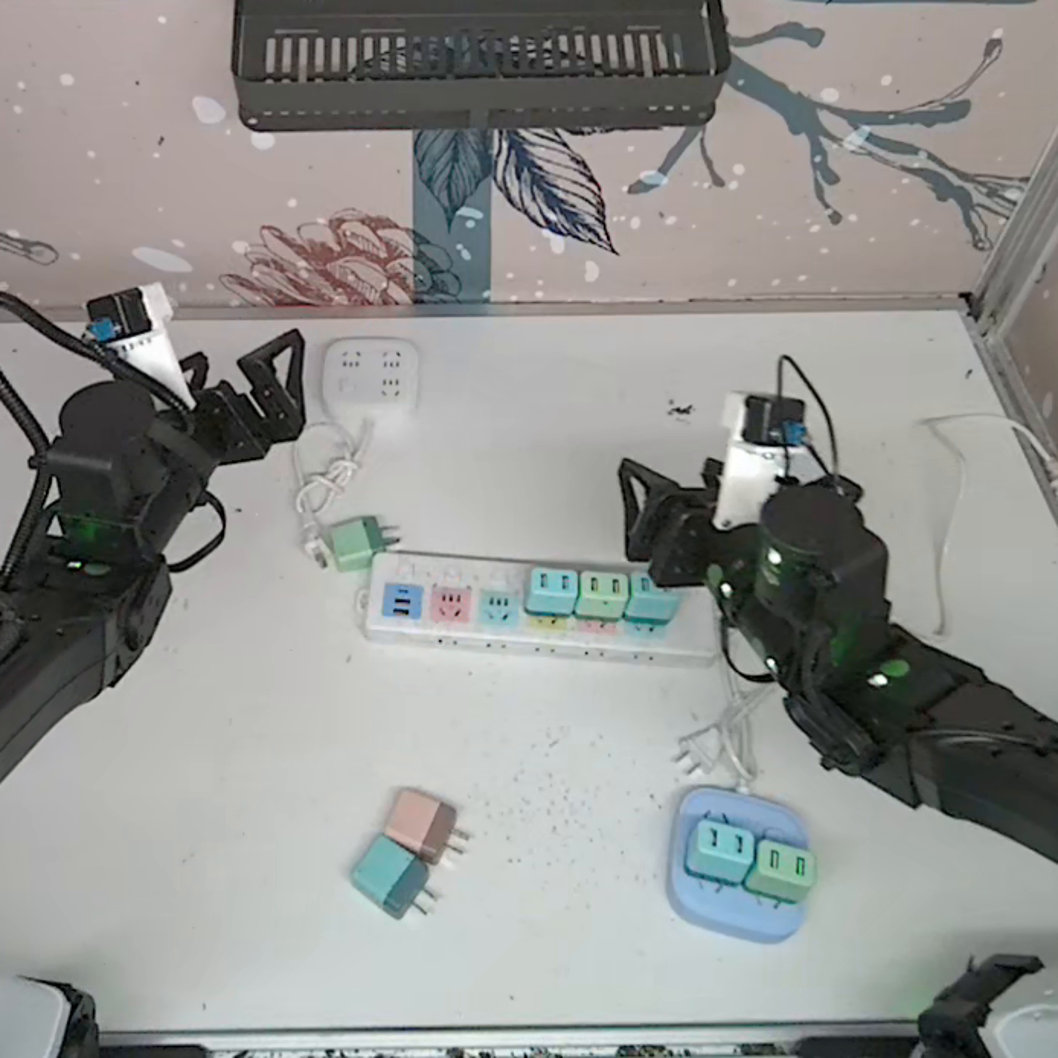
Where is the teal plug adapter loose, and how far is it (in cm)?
(721, 851), 78.8 cm
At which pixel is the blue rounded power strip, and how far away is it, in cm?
(732, 909), 80.6 cm
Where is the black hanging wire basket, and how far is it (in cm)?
(314, 48), 95.8 cm
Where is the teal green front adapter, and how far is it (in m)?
(384, 871), 0.835 m
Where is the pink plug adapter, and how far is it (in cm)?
(421, 823), 85.8 cm
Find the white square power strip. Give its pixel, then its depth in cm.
(375, 374), 114.7 cm
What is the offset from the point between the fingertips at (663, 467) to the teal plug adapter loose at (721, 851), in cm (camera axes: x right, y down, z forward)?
3.0, 27.1, -4.7
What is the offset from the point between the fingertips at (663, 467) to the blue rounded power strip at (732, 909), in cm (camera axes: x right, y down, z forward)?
4.3, 32.0, -3.0
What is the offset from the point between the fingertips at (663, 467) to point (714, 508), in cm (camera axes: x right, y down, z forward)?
1.0, 2.2, -10.1
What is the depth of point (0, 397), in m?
0.626
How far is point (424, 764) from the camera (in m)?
0.906
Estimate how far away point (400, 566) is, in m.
0.990
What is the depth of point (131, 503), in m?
0.674
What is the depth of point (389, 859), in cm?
84.1
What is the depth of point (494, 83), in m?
1.070
